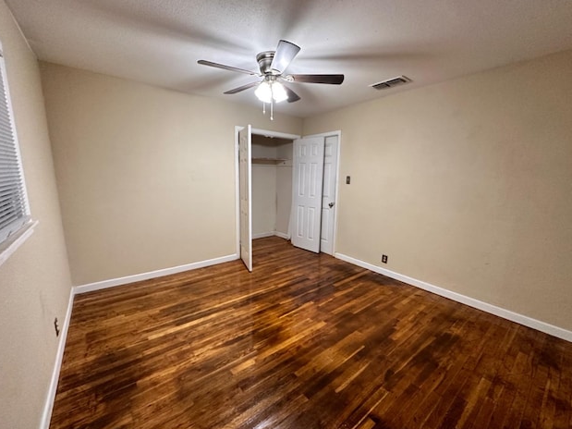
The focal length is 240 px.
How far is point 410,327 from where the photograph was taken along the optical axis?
2.31 m

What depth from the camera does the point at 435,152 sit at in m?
2.88

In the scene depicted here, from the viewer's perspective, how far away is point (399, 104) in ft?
10.3

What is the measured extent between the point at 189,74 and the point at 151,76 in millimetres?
470

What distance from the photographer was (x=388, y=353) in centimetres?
196

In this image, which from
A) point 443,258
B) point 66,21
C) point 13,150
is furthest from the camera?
point 443,258

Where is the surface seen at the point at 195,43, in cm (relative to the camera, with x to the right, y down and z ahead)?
(-75, -142, 197)

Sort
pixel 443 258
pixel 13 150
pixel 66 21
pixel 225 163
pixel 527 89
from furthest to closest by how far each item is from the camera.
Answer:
pixel 225 163
pixel 443 258
pixel 527 89
pixel 66 21
pixel 13 150

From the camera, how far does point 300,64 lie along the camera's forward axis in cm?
232

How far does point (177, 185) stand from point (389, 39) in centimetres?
287

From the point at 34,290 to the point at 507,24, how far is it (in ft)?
11.7

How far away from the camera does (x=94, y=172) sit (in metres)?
2.70

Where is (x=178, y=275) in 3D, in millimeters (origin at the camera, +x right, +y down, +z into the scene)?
(-1516, 854, 3359)

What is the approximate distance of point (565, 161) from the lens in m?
2.10

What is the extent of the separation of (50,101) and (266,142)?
3.49m

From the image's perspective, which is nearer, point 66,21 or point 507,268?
point 66,21

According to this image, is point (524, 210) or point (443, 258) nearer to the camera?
point (524, 210)

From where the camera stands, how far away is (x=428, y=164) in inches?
116

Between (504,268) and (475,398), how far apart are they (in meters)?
1.48

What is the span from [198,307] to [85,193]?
182 centimetres

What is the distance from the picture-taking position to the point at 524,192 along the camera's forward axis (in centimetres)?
231

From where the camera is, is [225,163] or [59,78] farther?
[225,163]

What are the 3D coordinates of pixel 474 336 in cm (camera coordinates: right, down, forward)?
(174, 112, 222)
